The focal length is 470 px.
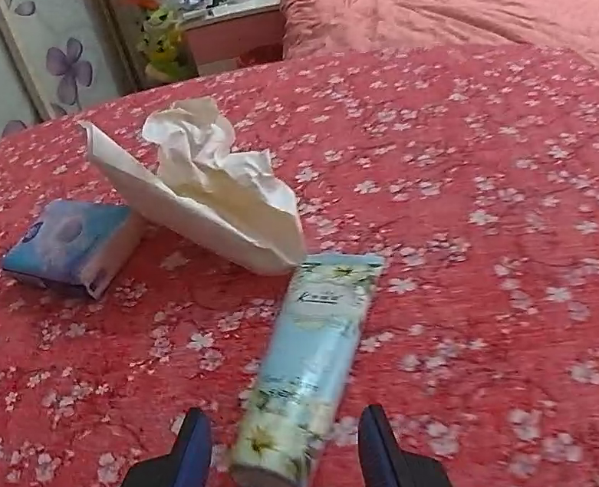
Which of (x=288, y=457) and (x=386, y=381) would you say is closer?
(x=288, y=457)

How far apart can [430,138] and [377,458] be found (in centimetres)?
20.6

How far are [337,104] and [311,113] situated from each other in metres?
0.019

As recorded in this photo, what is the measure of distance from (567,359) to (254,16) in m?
1.821

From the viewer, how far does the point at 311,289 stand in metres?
0.174

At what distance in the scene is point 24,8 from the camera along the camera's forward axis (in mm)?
1295

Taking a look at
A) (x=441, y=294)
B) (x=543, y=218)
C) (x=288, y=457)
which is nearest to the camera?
(x=288, y=457)

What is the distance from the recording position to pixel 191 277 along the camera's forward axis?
20.5cm

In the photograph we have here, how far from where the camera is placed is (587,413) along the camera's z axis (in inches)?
4.99

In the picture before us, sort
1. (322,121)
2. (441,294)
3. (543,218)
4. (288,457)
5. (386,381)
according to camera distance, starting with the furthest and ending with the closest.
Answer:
(322,121), (543,218), (441,294), (386,381), (288,457)

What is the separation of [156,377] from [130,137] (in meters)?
0.222

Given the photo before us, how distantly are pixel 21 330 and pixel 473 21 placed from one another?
1.348m

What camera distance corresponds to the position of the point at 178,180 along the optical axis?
0.184 meters

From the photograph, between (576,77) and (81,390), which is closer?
(81,390)

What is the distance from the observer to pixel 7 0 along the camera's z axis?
3.907 ft

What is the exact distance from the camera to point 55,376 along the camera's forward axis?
0.175 metres

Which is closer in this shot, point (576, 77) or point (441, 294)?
point (441, 294)

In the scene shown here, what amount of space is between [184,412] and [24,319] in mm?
112

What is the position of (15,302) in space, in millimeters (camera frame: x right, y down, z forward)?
(-149, 27, 216)

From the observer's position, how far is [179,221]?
0.605ft

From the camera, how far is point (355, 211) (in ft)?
0.720

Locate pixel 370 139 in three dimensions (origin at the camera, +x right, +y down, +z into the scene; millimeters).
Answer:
(40, -61, 267)

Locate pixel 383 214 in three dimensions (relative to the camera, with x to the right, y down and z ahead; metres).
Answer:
(0.039, -0.014, 0.215)
